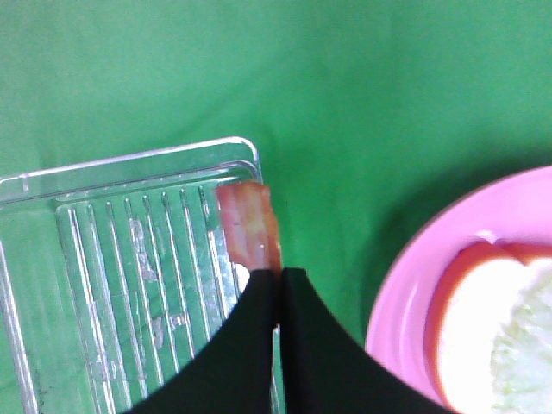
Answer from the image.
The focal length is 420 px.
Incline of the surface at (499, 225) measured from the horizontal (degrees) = 18
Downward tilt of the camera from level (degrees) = 80
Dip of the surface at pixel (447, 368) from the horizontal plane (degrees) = 6
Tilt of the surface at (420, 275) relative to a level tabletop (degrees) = 30
